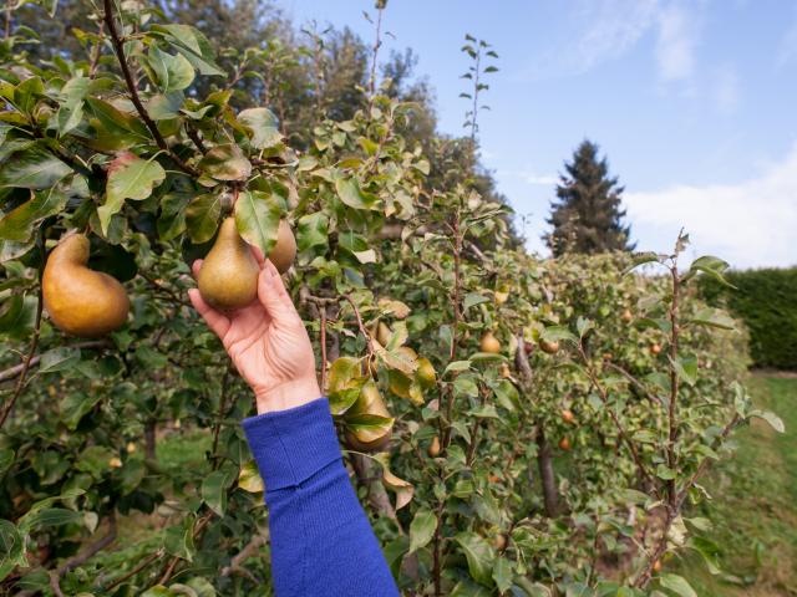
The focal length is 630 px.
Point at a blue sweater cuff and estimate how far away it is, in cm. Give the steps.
Location: (293, 443)
Edge pixels: (257, 462), (333, 423)
Apparent size = √((333 - 257)² + (462 - 423)²) = 85 px
True size ≈ 8.1 cm
Depth = focal length · true size / apparent size = 630 · 8.1 / 85 = 60.0 cm
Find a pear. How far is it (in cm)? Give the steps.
Location: (81, 291)
Edge pixels: (55, 248), (106, 332)
Apparent size = √((106 - 55)² + (332 - 248)²) = 98 px
True size ≈ 10.0 cm
Depth = focal length · true size / apparent size = 630 · 10.0 / 98 = 64.3 cm
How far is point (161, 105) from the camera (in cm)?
53.7
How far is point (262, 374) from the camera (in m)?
0.644
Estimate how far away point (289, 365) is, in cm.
62.4
